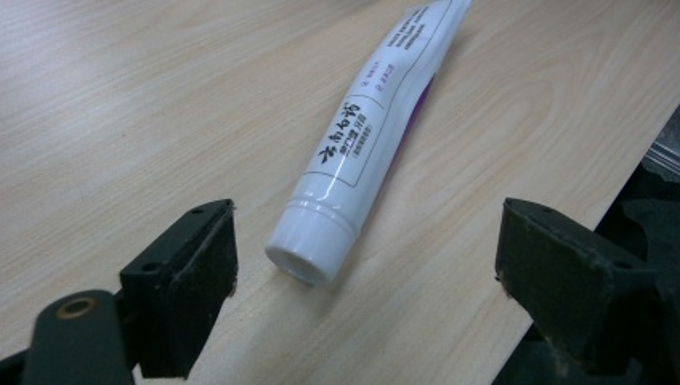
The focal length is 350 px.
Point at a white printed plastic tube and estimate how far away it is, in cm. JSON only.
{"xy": [315, 235], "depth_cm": 11.5}
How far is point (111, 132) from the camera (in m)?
0.165
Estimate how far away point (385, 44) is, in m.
0.174
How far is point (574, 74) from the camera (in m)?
0.217
